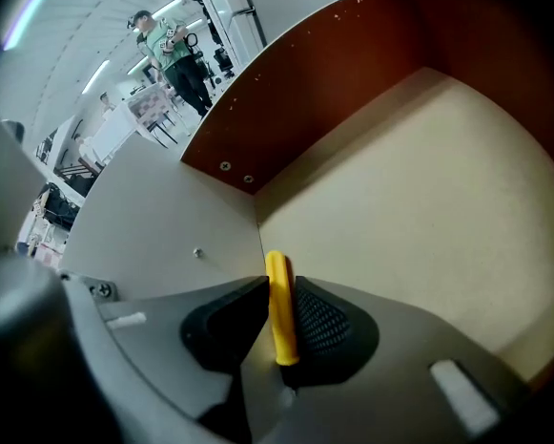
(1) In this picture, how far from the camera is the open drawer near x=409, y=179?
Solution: 79 millimeters.
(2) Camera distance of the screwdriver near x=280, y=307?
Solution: 107 millimeters.
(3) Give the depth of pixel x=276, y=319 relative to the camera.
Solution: 106 millimeters.
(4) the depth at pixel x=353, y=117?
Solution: 113 millimeters.
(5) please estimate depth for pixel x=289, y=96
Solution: 97 millimeters.
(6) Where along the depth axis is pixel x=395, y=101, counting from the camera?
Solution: 88 millimeters.
